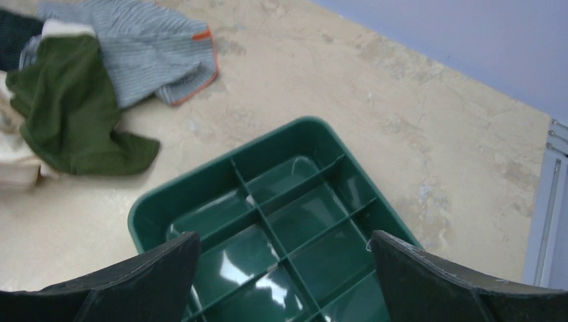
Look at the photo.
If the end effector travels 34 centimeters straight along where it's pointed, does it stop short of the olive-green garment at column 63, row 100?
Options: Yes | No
No
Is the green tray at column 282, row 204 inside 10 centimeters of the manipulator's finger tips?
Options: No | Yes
No
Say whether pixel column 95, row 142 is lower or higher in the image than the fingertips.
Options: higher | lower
higher
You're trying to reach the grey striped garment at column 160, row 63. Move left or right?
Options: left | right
left
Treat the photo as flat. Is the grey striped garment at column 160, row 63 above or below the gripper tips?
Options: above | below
above
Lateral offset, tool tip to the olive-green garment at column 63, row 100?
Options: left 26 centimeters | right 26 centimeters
left 26 centimeters
